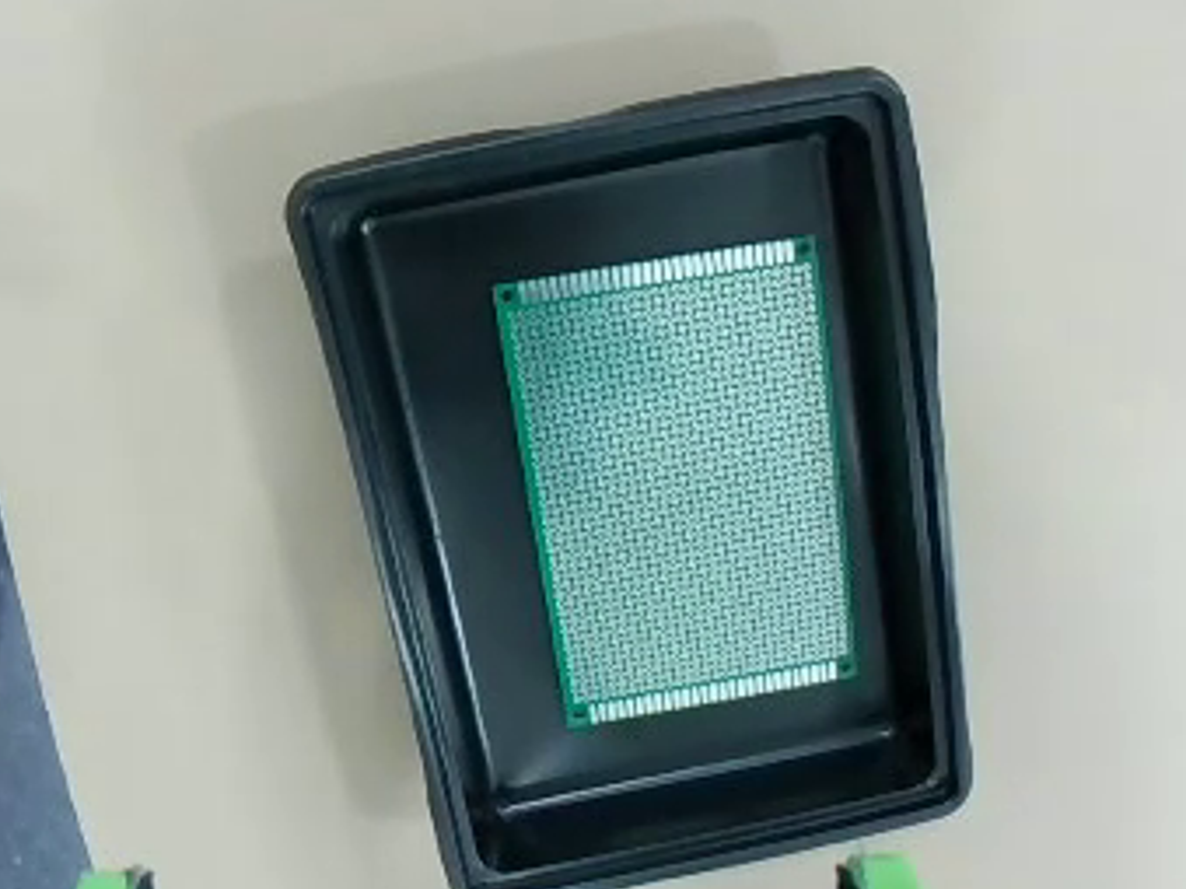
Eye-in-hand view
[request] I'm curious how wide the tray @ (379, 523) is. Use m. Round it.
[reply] about 0.13 m
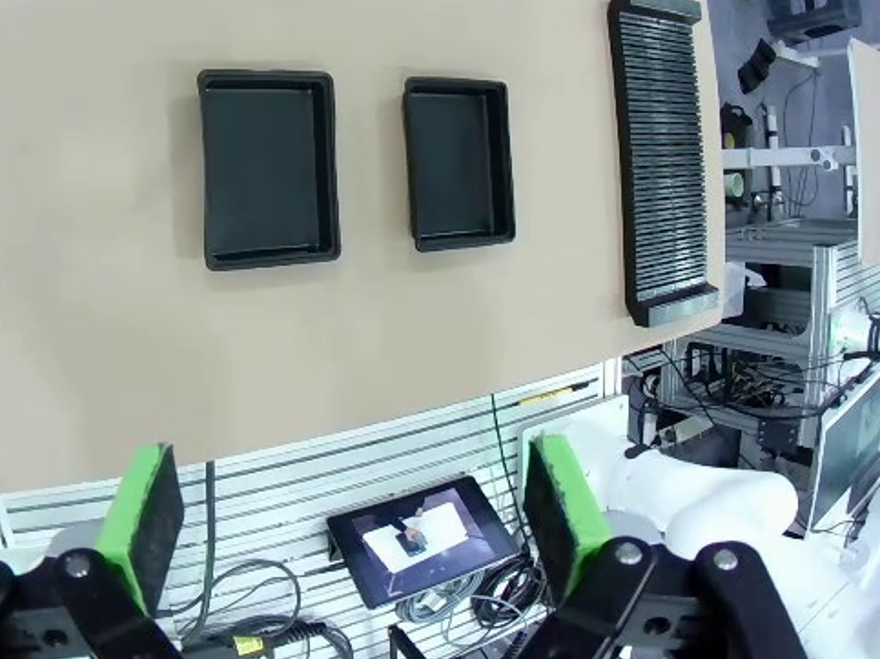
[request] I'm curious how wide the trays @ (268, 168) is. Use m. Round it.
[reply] about 0.13 m
